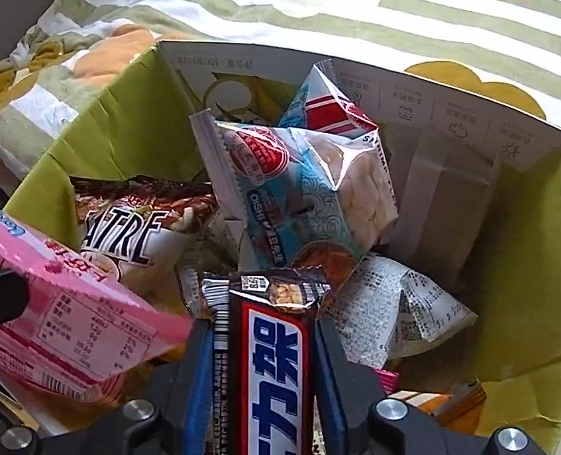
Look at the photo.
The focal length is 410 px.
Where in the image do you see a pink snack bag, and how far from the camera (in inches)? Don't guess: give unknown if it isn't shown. x=61, y=308, 5.3 inches
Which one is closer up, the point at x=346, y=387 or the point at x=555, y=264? point at x=346, y=387
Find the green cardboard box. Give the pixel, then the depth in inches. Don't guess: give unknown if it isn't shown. x=551, y=282, 6.5 inches
